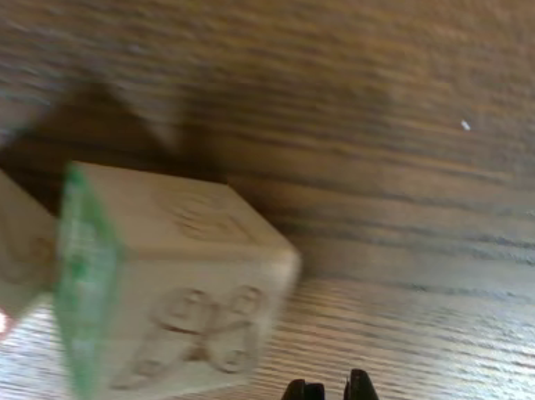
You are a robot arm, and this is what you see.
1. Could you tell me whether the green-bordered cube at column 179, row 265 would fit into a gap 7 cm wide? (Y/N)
Y.
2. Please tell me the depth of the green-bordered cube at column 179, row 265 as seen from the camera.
About 6.6 cm from the camera.
